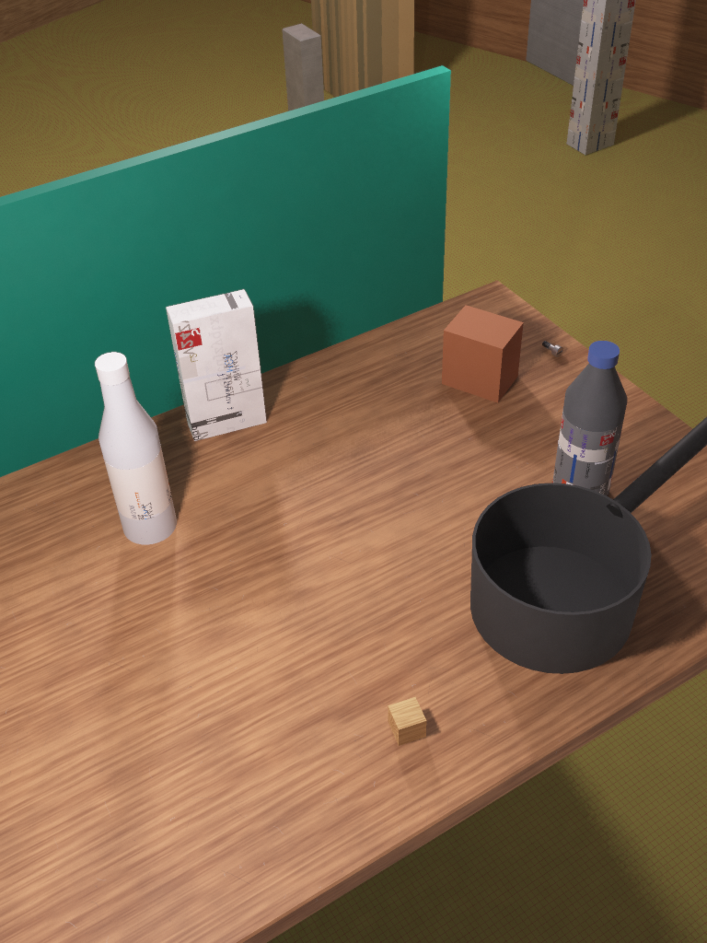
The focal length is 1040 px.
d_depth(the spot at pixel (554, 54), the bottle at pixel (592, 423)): 2.75 metres
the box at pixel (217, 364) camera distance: 1.20 metres
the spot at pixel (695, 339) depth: 2.70 metres
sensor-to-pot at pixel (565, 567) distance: 1.10 metres
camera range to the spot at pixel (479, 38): 4.05 metres
